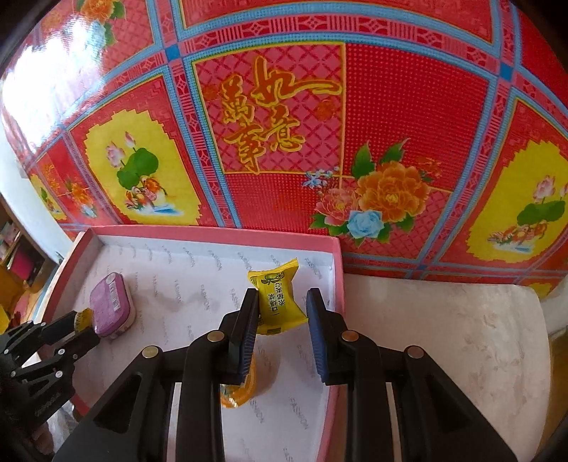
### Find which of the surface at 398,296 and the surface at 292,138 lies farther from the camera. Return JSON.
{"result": "surface at 398,296"}

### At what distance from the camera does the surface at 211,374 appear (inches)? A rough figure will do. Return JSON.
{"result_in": 2}

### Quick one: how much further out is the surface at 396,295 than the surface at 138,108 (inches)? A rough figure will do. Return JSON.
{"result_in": 2}

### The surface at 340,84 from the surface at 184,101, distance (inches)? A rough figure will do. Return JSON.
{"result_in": 3}

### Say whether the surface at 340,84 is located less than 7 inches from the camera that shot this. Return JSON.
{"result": true}

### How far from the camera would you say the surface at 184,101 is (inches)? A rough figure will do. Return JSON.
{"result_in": 3}

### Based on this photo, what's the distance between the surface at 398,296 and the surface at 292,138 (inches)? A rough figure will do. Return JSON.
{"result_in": 5}

